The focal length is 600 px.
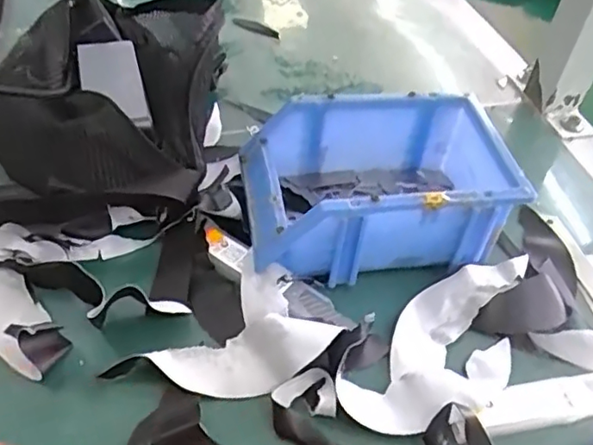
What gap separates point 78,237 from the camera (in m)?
0.414

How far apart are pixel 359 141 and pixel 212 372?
21.9cm

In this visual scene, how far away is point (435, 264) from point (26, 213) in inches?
11.15

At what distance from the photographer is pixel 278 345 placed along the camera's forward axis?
358mm

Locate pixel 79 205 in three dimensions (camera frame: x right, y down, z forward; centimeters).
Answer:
(-14.7, -1.1, 40.5)

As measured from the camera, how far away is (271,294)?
0.389 meters

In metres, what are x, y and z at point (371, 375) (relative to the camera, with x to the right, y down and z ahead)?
(0.047, 0.095, 0.371)

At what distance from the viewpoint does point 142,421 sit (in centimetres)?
33.8

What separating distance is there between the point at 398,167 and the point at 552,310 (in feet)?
0.550

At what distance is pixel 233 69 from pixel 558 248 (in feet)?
1.146

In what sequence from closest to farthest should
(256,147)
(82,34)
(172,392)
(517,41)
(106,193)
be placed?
(172,392)
(106,193)
(256,147)
(82,34)
(517,41)

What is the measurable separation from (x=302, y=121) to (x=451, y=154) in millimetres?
135

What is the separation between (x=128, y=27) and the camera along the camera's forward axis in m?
0.635

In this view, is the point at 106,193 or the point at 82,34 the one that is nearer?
the point at 106,193

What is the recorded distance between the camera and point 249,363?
360 mm

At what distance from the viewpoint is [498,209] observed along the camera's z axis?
0.381 m

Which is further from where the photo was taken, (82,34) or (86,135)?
(82,34)

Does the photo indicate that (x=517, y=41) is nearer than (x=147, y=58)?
No

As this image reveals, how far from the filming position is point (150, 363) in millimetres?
357

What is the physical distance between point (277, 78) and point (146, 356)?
0.342m

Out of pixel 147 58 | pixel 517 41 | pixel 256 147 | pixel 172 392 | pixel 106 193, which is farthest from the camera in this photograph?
pixel 517 41

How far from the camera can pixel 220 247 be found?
0.416m

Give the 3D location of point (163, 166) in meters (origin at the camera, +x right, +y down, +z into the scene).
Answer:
(-0.096, -0.040, 0.429)
